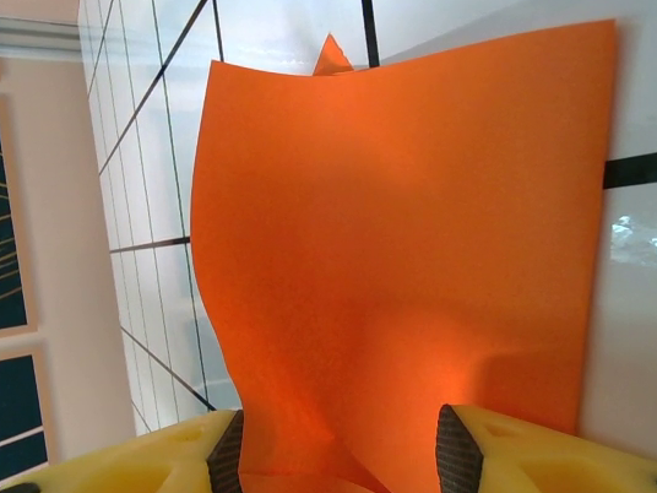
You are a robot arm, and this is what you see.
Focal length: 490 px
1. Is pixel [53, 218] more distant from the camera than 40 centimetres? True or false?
true
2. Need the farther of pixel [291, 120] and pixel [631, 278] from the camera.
pixel [291, 120]
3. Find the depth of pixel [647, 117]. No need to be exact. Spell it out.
six centimetres
